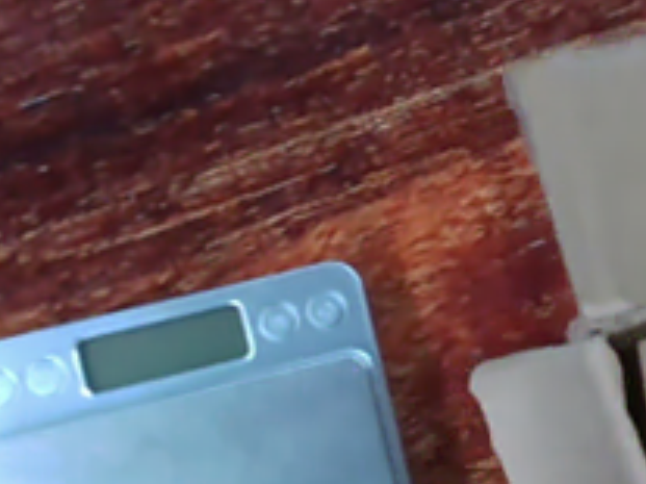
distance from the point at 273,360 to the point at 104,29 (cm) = 9.9
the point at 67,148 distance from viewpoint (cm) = 39.1
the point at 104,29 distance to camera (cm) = 39.1
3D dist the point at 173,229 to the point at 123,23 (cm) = 5.6
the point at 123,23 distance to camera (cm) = 39.1
